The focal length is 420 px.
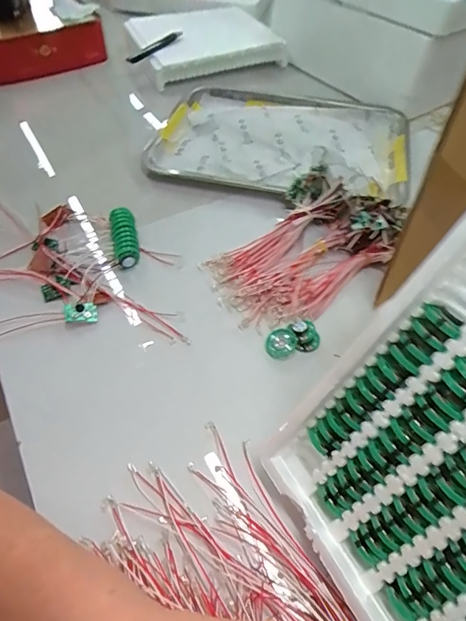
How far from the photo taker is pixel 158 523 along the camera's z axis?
300 mm

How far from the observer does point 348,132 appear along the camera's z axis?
611mm

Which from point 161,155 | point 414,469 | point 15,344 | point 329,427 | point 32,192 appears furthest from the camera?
point 32,192

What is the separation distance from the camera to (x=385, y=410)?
0.260m

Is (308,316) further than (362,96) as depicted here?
No

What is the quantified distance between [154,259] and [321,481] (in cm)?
29.8

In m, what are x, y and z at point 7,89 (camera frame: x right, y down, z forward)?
(-0.398, -0.390, 0.742)

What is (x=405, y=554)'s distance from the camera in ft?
0.813

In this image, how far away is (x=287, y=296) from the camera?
1.400ft

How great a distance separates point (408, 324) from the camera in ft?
0.830

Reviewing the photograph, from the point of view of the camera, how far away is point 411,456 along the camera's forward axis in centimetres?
24.7

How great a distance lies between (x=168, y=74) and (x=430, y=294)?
62.9cm

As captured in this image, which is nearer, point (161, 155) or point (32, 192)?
point (161, 155)

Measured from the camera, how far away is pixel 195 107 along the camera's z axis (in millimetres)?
654

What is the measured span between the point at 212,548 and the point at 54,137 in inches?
30.74

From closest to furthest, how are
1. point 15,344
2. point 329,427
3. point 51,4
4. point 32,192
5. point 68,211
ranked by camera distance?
point 329,427 → point 15,344 → point 68,211 → point 32,192 → point 51,4

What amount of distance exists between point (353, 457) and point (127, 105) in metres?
0.769

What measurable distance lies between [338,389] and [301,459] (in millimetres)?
78

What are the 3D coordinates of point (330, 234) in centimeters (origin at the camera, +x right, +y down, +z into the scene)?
(10.8, -8.5, 46.6)

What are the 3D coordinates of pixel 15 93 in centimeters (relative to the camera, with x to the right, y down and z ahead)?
(-39.0, -39.0, 75.5)

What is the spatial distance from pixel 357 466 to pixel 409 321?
101 mm

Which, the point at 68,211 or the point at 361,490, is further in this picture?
the point at 68,211

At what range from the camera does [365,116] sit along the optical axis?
63.6cm
